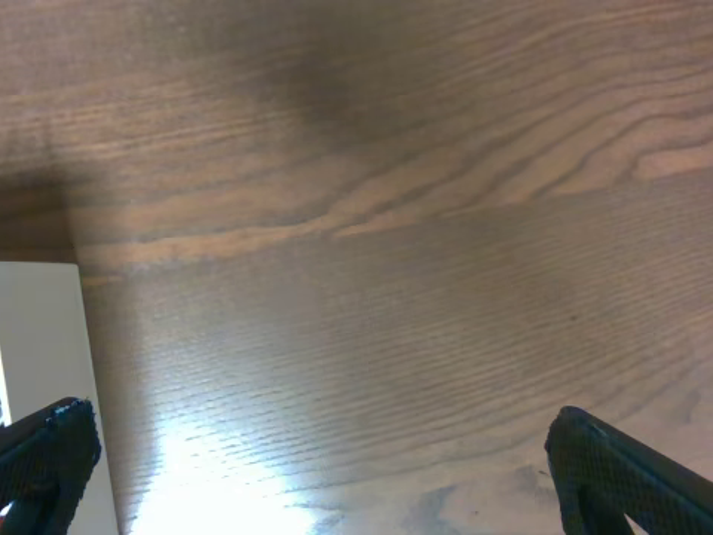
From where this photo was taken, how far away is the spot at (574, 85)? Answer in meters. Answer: 0.355m.
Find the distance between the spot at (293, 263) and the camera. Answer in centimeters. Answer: 31.6cm.
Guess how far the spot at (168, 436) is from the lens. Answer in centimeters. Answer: 29.9cm.
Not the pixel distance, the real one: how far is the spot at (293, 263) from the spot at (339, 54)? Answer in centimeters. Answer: 14.5cm.
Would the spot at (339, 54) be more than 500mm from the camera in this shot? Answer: No.
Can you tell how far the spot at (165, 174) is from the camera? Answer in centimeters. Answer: 30.1cm.
